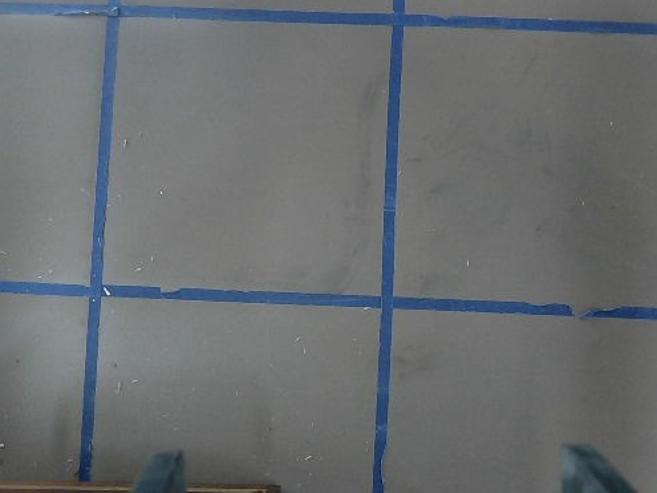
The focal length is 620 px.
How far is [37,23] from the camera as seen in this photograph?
0.520 m

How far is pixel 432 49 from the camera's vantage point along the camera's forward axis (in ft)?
1.706

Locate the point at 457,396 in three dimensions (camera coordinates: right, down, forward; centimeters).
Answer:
(10.6, 12.4, 51.3)

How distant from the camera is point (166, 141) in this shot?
1.699ft

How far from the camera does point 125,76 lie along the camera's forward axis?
1.704 ft

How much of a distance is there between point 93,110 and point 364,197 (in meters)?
0.240

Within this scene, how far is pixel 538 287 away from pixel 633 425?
0.138 metres

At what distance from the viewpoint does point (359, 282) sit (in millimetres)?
515

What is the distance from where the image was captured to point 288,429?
51.2 cm

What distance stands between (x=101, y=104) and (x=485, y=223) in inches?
13.32

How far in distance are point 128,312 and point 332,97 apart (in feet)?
0.816

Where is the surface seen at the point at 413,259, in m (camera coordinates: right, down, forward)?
(0.071, 0.011, 0.515)

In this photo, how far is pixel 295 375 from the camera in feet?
1.683

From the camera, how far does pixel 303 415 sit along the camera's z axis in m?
0.512

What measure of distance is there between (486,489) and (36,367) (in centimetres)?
38.7

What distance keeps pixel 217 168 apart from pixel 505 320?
0.272 m

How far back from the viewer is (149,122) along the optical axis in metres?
0.518

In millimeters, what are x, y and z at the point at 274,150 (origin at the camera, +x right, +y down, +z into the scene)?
(-46, -80, 518)
